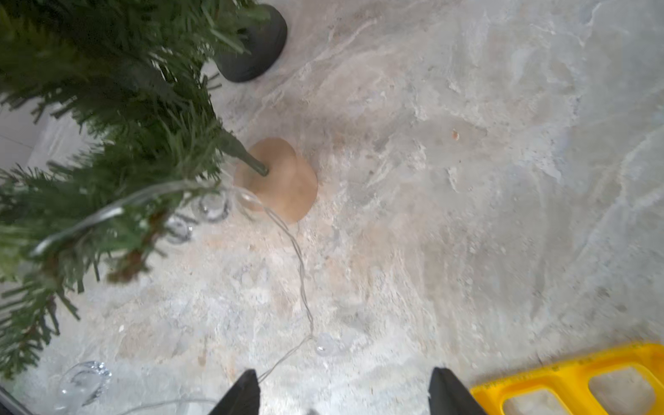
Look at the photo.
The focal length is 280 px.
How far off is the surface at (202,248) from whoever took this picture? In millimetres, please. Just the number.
360
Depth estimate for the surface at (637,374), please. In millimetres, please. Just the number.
179
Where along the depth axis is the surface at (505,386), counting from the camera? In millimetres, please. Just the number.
200
